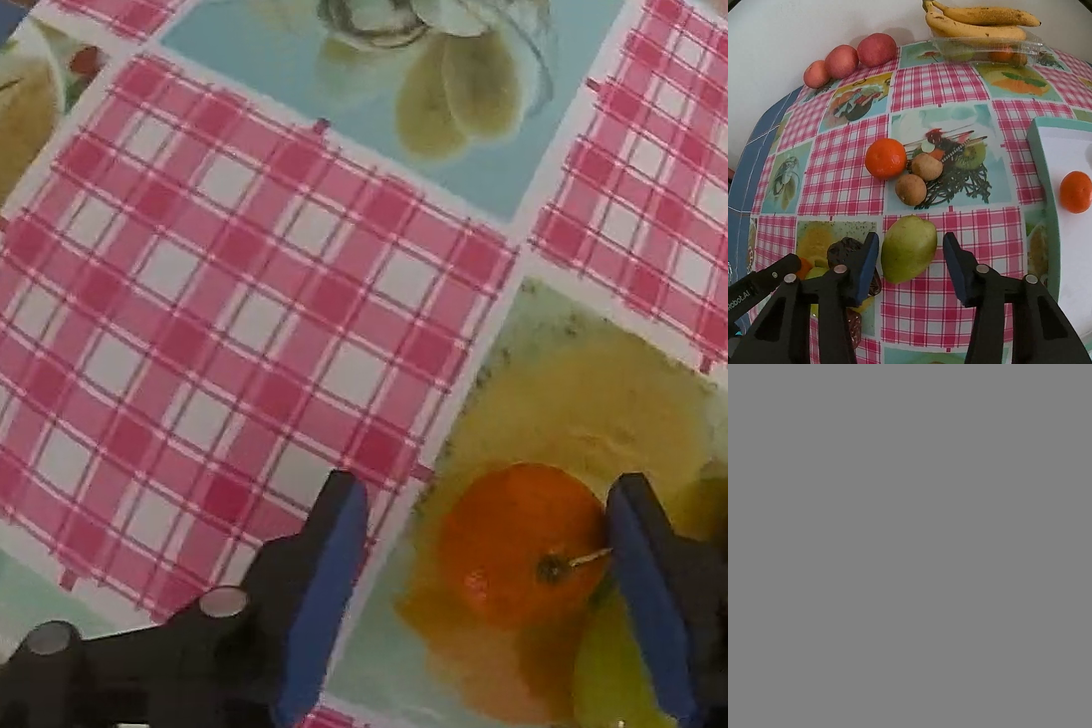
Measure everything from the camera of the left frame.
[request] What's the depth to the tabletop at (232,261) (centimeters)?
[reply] About 14.4 cm.
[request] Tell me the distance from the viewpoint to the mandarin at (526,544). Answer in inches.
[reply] It's about 4.4 in away.
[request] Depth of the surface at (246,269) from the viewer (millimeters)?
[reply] It's 144 mm away.
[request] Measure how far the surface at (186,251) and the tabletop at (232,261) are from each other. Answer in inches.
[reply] Best guess: 0.5 in.
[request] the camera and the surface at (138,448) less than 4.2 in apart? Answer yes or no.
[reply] No
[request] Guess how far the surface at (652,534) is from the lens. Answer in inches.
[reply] It's 3.5 in away.
